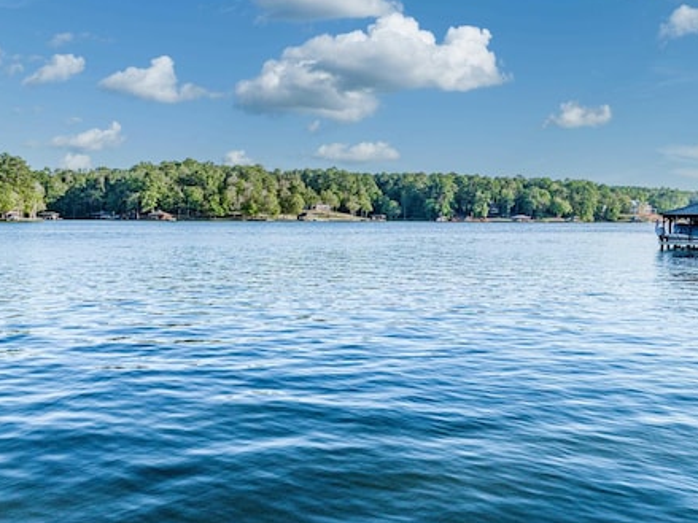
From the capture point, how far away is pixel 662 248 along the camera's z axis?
255ft

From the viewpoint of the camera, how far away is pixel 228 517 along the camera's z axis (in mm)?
7980

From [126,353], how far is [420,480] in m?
11.8

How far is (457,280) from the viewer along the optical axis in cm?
4065

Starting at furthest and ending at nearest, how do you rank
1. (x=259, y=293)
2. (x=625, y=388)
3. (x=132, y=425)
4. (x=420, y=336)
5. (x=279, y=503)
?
(x=259, y=293)
(x=420, y=336)
(x=625, y=388)
(x=132, y=425)
(x=279, y=503)

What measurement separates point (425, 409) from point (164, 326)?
12994 mm

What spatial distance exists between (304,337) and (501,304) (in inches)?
461

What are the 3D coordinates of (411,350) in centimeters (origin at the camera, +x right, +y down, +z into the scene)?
(179, 256, 1893)

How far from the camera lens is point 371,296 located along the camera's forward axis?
32.1 metres

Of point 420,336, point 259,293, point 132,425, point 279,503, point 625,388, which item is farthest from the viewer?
point 259,293

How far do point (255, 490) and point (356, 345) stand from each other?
432 inches

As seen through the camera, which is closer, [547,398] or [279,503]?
[279,503]

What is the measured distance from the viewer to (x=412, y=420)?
12.1 metres

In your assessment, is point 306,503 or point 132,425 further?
point 132,425

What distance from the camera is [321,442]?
35.7ft

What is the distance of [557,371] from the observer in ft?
53.2

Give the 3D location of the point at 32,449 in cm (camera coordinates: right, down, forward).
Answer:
(-498, 296, 1067)

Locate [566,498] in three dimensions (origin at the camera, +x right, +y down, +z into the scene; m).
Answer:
(2.81, 3.05, 8.43)

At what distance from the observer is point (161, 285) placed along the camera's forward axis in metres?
37.0

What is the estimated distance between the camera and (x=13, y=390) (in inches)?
570

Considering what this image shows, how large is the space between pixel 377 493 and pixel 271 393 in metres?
5.88

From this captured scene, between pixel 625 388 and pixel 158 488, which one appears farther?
pixel 625 388

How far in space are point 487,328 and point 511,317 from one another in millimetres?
3011
